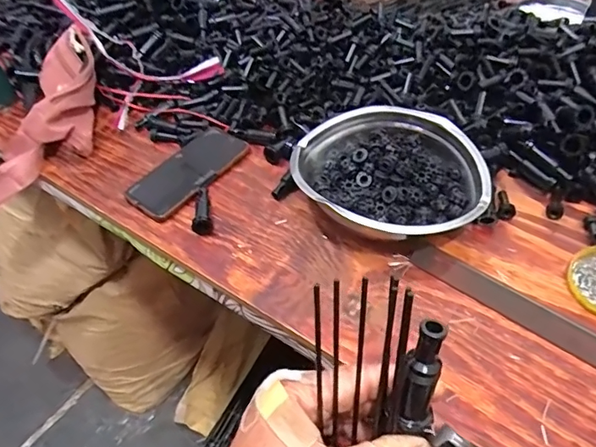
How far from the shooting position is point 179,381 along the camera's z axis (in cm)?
125.4

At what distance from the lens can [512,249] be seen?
53.4cm

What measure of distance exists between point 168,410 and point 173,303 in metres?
0.33

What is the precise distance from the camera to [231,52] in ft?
2.52

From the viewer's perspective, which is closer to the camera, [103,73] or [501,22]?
[501,22]

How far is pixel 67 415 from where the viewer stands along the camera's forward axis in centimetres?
125.3

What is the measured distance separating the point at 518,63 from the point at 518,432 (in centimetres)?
45.0

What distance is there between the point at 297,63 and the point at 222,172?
0.20m

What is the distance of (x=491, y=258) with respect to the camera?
0.53 m

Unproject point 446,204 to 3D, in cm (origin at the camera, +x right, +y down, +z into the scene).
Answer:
(16.5, -2.1, 54.6)

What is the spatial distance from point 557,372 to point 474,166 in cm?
22.6

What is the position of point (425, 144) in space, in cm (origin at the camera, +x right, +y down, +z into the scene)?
(15.6, -9.7, 60.0)

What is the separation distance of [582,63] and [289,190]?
397mm

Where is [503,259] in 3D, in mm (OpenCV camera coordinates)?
(220, 39, 526)

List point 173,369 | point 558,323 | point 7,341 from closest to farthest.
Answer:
point 558,323
point 173,369
point 7,341

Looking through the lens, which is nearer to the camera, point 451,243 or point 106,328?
point 451,243

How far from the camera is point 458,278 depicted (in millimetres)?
504

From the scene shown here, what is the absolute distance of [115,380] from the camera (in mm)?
1185

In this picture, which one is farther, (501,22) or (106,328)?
(106,328)

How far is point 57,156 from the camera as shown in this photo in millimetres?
713

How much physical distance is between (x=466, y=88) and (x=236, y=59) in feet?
1.11

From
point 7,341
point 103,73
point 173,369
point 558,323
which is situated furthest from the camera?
point 7,341

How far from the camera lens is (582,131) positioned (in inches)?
21.97
